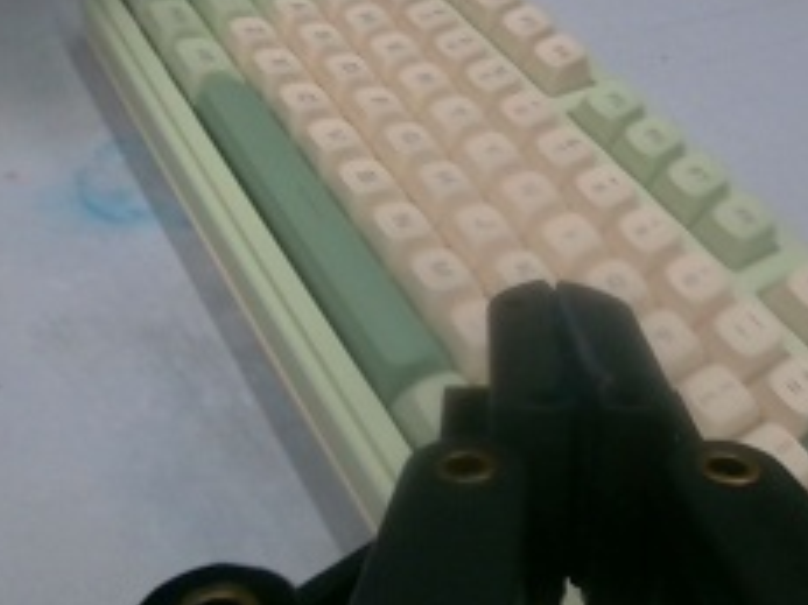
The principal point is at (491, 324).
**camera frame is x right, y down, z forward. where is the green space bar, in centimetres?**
(-2.4, 0.3, 17.3)

